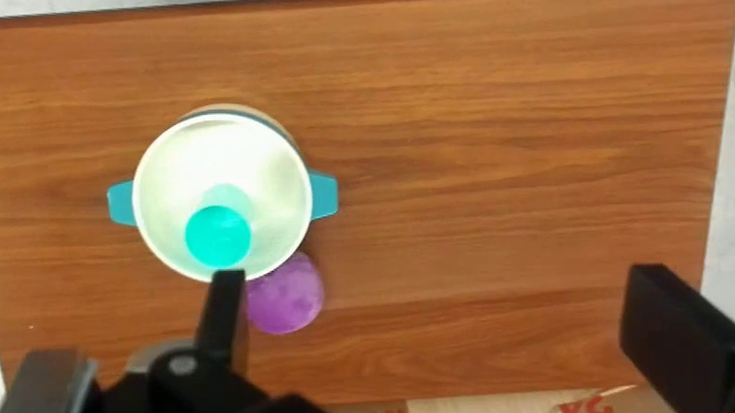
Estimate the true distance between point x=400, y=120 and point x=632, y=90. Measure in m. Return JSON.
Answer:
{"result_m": 0.174}
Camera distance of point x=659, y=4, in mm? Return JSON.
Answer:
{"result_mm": 521}
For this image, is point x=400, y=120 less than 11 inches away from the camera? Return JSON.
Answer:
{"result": false}
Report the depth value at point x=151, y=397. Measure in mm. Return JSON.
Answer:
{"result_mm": 107}
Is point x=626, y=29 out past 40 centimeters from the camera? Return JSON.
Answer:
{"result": true}
